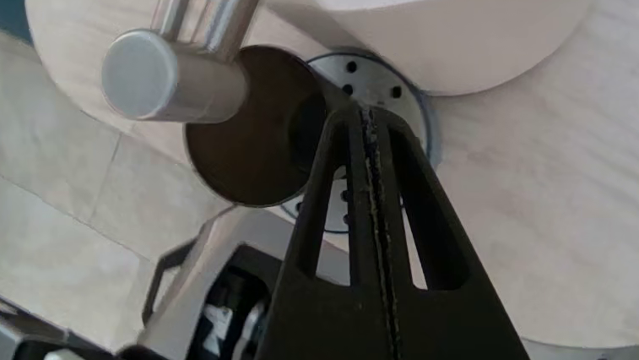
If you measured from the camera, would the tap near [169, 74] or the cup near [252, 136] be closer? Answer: the tap
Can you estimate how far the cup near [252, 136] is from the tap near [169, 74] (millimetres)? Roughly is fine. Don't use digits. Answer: one hundred eight millimetres
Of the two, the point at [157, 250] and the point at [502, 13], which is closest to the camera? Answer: the point at [502, 13]
